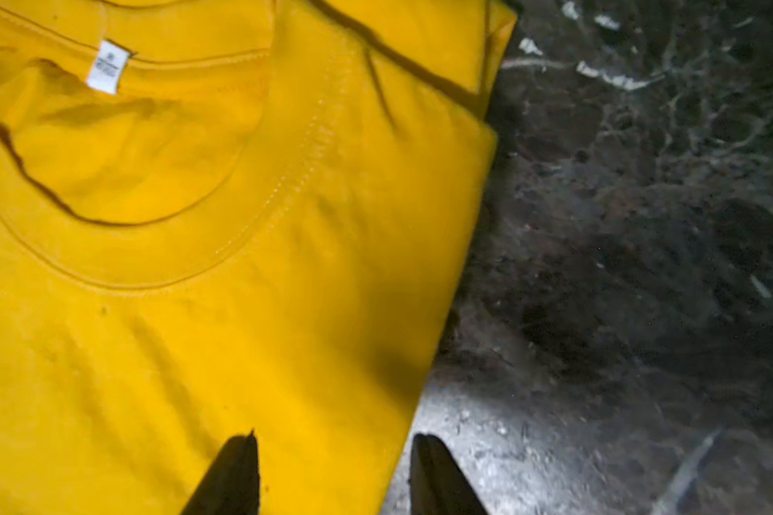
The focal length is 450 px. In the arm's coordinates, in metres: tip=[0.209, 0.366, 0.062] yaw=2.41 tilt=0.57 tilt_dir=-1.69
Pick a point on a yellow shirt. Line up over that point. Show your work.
Yellow shirt: at (131, 276)
Spot straight below the gripper: (374, 380)
Offset right in the picture ~ -0.085 m
Offset up in the picture ~ 0.024 m
Picture right, in the arm's axes = (cos(yaw), sin(yaw)) = (cos(2.41), sin(2.41)) = (-0.744, 0.668)
Picture up, in the arm's axes = (-sin(yaw), cos(yaw)) = (-0.668, -0.744)
Move = offset right * picture right + offset up * picture up = -0.085 * (-0.744, 0.668) + 0.024 * (-0.668, -0.744) = (0.047, -0.075) m
New position = tip + move = (0.209, 0.366) + (0.047, -0.075) = (0.256, 0.291) m
Distance to move = sqrt(0.047**2 + (-0.075)**2) = 0.089 m
Lined up to begin with (within 0.02 m)? 0.089 >= 0.02, so no
